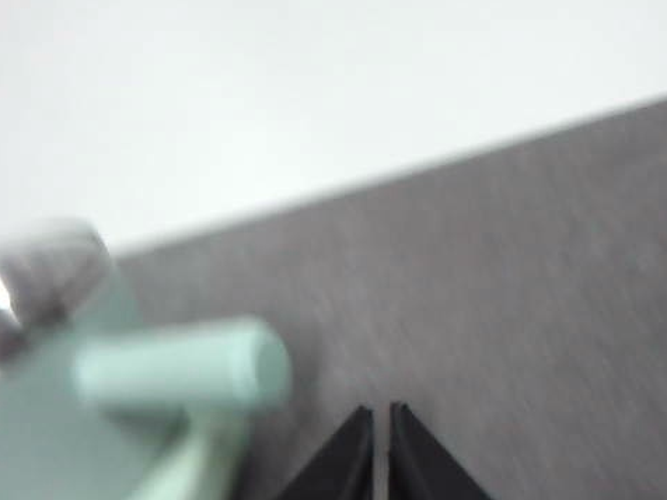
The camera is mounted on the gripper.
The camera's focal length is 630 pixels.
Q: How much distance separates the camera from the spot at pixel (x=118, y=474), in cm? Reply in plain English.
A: The distance from the camera to the spot at pixel (x=118, y=474) is 27.6 centimeters.
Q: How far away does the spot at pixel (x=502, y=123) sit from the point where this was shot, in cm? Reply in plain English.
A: Relative to the camera, the spot at pixel (x=502, y=123) sits at a depth of 70.1 centimeters.
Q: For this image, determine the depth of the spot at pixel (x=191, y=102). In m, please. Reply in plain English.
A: The estimated depth of the spot at pixel (x=191, y=102) from the camera is 0.725 meters.
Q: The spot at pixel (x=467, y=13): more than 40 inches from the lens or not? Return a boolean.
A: False
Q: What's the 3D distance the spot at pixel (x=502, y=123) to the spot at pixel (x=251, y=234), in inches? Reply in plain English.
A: A straight line from the spot at pixel (x=502, y=123) to the spot at pixel (x=251, y=234) would be 12.1 inches long.
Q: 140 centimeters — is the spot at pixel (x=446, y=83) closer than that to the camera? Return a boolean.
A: True
